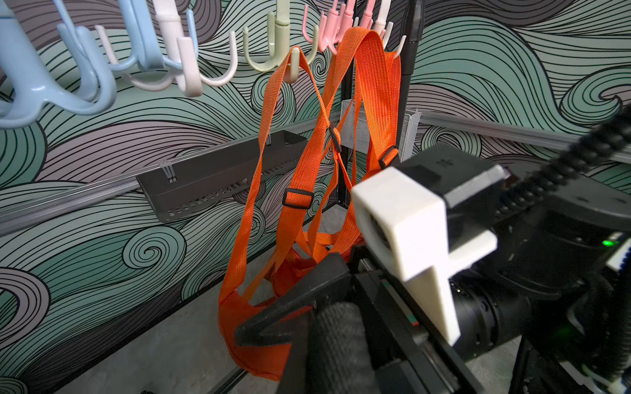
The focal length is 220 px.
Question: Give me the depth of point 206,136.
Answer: 58.7 centimetres

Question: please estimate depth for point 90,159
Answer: 44.5 centimetres

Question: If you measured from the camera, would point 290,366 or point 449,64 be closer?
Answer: Point 290,366

